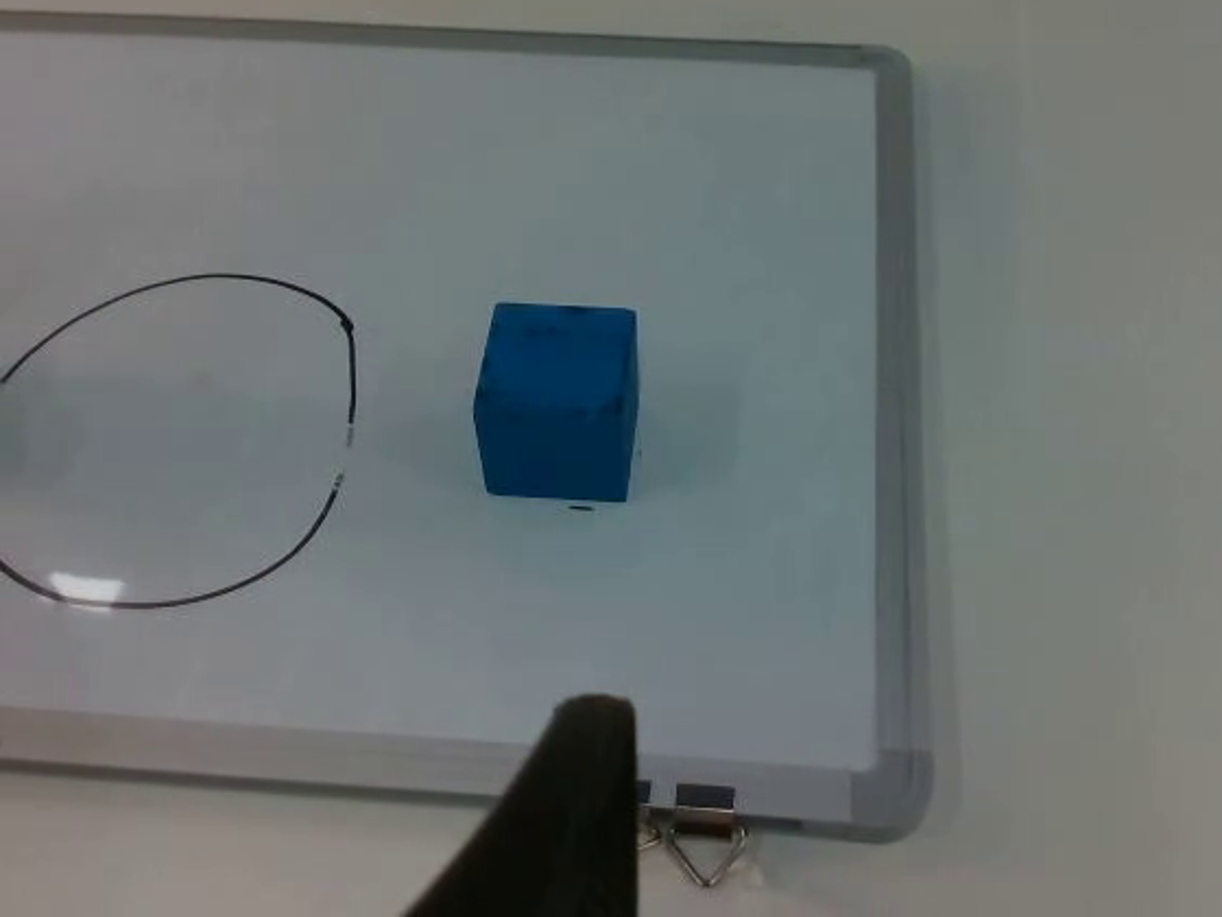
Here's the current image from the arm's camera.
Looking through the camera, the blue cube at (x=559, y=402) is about 17 inches away.
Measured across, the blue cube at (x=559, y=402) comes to 2 inches.
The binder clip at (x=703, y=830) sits 15 inches from the camera.
